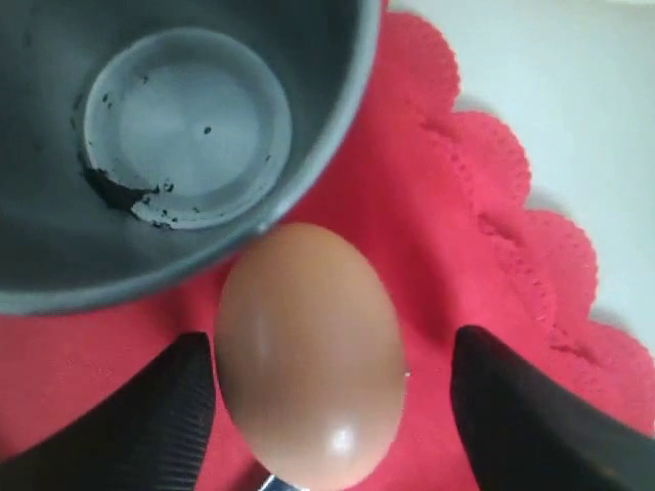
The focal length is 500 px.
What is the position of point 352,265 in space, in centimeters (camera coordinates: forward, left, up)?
(10.8, -0.6, -0.9)

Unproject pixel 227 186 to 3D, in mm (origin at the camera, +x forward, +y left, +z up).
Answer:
(137, 26, 10)

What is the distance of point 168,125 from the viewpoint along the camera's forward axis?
5.40 inches

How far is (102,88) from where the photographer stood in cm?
13.6

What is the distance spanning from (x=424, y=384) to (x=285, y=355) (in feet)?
0.17

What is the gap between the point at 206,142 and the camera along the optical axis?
0.451 ft

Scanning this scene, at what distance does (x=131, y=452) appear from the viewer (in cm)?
7.4

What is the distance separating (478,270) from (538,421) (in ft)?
0.21

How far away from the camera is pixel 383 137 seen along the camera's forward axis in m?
0.14

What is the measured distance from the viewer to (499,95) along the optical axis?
0.479 feet

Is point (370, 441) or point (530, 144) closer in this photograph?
point (370, 441)

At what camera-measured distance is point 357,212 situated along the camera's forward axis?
13.7 centimetres

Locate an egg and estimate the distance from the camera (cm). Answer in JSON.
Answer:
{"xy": [306, 348], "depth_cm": 9.8}

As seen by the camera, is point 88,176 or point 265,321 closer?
point 265,321

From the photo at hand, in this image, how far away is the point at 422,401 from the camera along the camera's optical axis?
135 mm

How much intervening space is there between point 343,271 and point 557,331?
0.234ft

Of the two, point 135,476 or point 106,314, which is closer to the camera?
point 135,476

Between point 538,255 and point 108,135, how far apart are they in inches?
4.77
